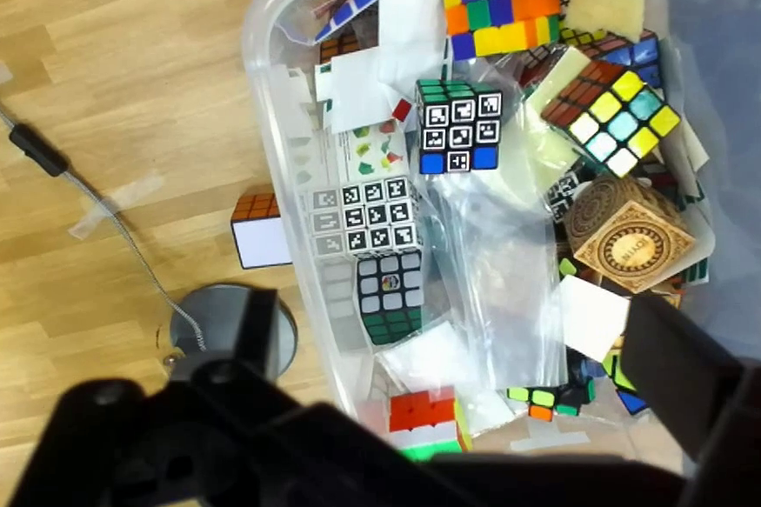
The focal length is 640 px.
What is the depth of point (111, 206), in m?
0.67
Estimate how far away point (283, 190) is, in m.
0.35
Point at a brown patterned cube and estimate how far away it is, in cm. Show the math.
Pixel: (624, 223)
Edge pixels: (575, 200), (675, 261)
Size in pixels = sqrt((675 - 575)**2 + (261 - 200)**2) = 117 px
Physical size ~ 8.2 cm
Depth = focal length * physical size / size in pixels = 640 * 8.2 / 117 = 44.9 cm
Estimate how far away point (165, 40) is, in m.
0.59
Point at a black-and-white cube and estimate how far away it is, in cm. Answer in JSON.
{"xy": [489, 123], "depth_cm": 44.6}
